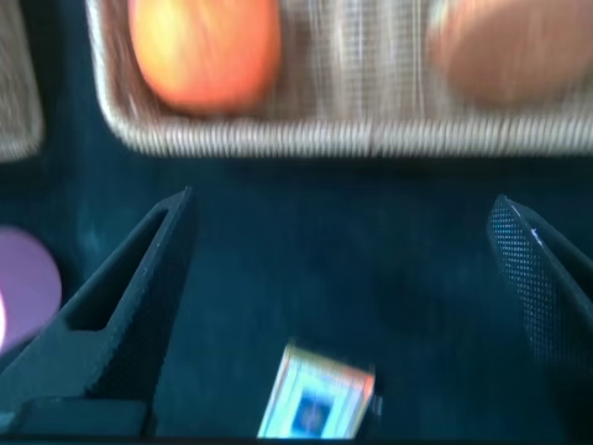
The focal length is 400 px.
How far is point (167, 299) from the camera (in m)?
0.10
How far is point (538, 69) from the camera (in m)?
0.19
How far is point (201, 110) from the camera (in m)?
0.21
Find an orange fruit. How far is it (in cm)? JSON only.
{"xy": [205, 41], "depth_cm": 18.2}
